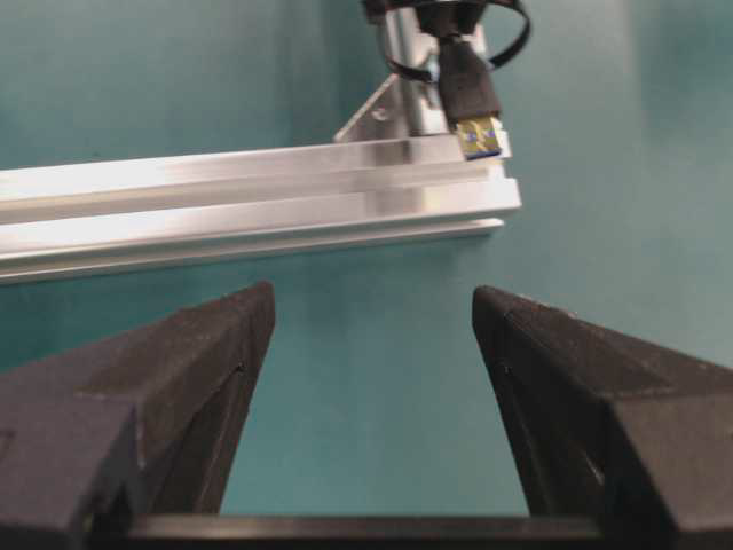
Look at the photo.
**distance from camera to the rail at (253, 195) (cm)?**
24.3 cm

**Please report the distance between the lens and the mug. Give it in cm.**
mug not visible

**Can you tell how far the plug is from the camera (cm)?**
22.1 cm

